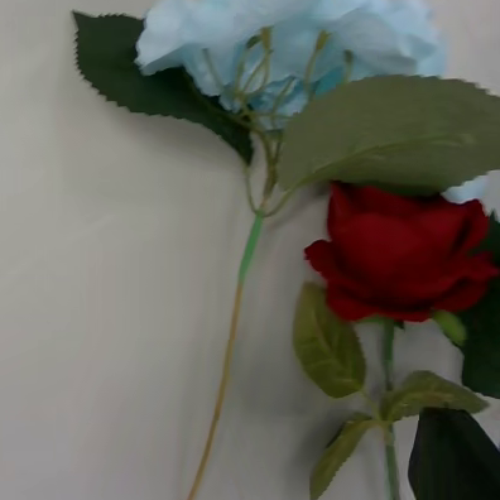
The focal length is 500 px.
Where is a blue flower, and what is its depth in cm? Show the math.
Pixel: (216, 35)
Edge pixels: (188, 72), (422, 1)
Apparent span = √((422 − 188)² + (72 − 1)²) = 245 px
Physical span ≈ 11.1 cm
Depth = focal length × physical span ÷ apparent span = 500 × 11.1 ÷ 245 = 22.7 cm
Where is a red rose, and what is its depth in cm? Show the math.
Pixel: (376, 251)
Edge pixels: (395, 317), (409, 199)
Apparent span = √((409 − 395)² + (317 − 199)²) = 119 px
Physical span ≈ 5.4 cm
Depth = focal length × physical span ÷ apparent span = 500 × 5.4 ÷ 119 = 22.7 cm
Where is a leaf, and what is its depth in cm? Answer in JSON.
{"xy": [328, 350], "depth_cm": 25.0}
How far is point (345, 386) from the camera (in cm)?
25.3
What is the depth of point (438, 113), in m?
0.179
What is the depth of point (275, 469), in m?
0.271
